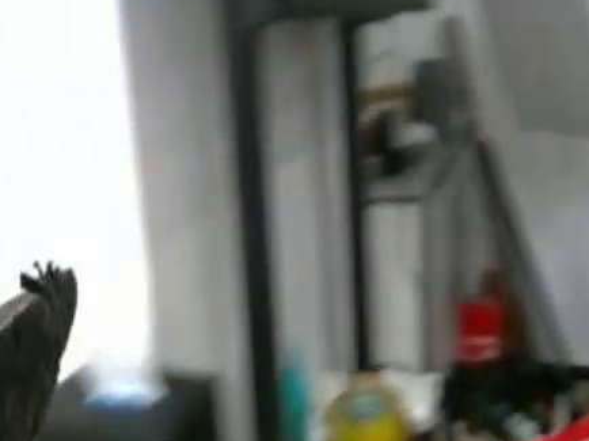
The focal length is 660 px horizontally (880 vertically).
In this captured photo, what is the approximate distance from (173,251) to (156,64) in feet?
0.61

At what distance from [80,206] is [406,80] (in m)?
1.66

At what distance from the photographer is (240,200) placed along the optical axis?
0.89 meters

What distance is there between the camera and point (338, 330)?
1.44 m

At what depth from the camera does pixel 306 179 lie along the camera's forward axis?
4.322 ft

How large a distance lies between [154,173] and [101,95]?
0.10m

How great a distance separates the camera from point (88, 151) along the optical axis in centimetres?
84.2

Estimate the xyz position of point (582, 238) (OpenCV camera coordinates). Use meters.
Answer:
(1.267, 0.061, 2.911)

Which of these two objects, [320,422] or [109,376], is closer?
[109,376]

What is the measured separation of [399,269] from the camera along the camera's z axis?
6.088 feet

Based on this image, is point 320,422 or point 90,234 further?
point 320,422

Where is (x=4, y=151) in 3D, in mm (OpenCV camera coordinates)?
(-386, -68, 888)

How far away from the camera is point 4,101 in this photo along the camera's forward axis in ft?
2.86

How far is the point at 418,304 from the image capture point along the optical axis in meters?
1.89

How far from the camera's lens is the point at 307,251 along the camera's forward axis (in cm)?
129.7

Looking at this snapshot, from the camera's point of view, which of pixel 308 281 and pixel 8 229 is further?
pixel 308 281

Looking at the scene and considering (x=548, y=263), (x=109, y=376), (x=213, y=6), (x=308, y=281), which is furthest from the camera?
(x=548, y=263)

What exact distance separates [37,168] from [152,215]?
161 mm

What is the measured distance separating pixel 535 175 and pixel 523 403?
3.222 ft

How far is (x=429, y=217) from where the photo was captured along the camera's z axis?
1.95m

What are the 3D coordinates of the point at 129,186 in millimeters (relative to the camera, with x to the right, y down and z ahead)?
(-206, -31, 832)

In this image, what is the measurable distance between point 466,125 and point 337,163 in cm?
128.3

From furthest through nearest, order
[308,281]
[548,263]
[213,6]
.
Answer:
[548,263] > [308,281] > [213,6]
